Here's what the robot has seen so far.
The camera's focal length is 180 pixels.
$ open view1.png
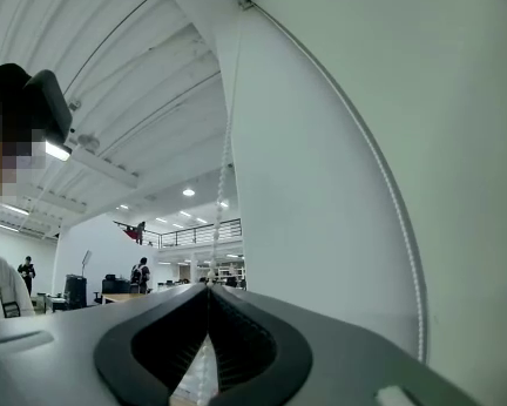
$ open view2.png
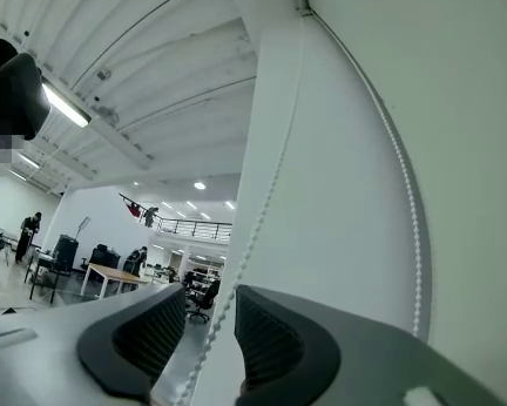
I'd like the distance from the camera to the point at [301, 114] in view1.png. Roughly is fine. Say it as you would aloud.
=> Two hundred seventy-one millimetres.
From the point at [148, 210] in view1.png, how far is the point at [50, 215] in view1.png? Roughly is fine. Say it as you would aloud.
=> Two thousand five hundred eleven millimetres.
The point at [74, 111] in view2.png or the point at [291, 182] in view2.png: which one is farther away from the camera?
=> The point at [74, 111] in view2.png.
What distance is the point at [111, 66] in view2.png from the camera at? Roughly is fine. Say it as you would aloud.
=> Nine hundred ten millimetres.
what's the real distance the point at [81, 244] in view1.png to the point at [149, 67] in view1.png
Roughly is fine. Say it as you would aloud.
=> Four thousand three hundred thirty-eight millimetres.
